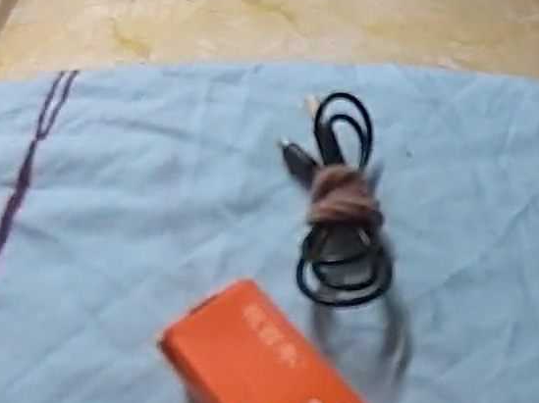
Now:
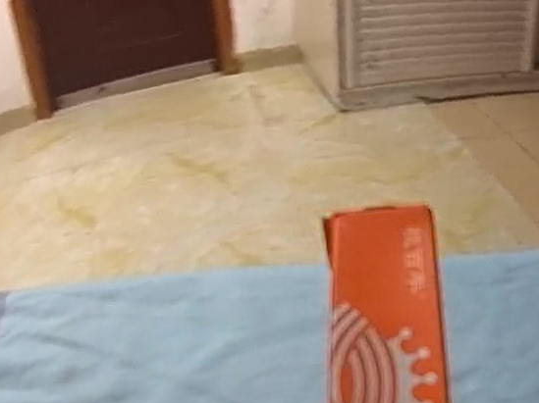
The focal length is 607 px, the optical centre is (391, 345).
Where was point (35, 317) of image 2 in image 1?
[117, 99]
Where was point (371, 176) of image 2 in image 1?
[450, 34]
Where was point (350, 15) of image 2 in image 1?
out of view
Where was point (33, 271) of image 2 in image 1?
hidden
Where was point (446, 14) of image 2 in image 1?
out of view
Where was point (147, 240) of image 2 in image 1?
hidden
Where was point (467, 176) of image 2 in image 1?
out of view
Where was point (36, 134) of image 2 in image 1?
out of view
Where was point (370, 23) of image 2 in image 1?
out of view
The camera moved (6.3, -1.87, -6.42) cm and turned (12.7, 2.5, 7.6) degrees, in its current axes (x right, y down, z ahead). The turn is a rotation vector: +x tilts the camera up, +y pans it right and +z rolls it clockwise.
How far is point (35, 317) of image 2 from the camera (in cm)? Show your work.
Match in image 1: (117, 99)
Lens distortion: too large to triangulate
Depth by eye ≈ 27.2 cm
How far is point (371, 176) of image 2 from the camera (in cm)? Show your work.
Match in image 1: (450, 34)
Lens distortion: too large to triangulate
Depth by eye ≈ 176.6 cm
